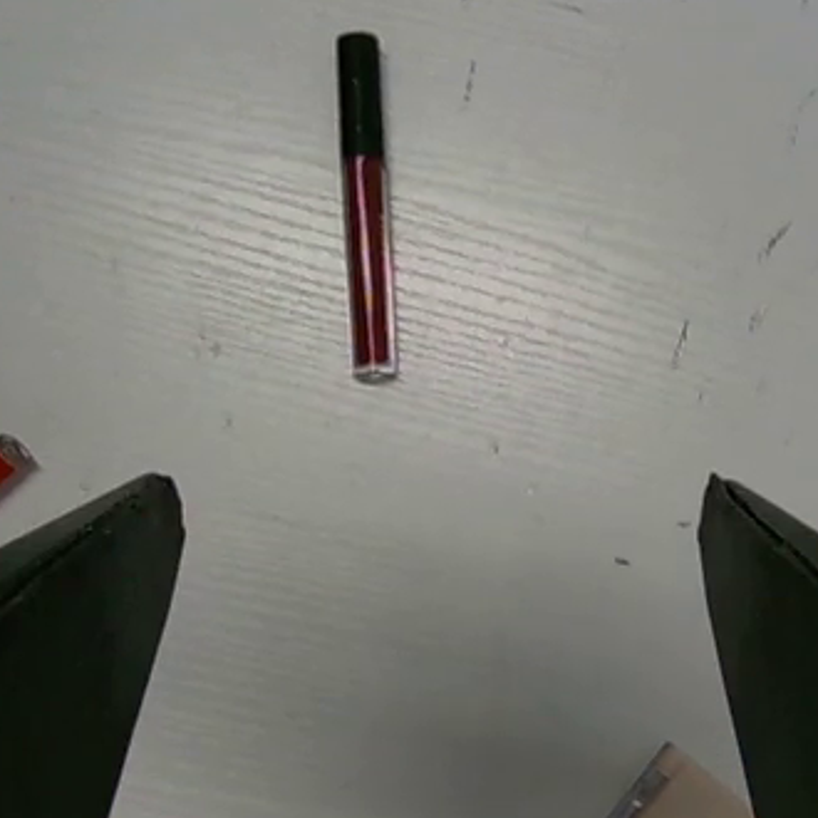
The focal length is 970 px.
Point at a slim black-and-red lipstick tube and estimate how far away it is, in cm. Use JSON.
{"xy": [370, 266], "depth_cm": 29.3}
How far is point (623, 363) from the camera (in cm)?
29.9
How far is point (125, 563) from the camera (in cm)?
12.8
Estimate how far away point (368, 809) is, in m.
0.29
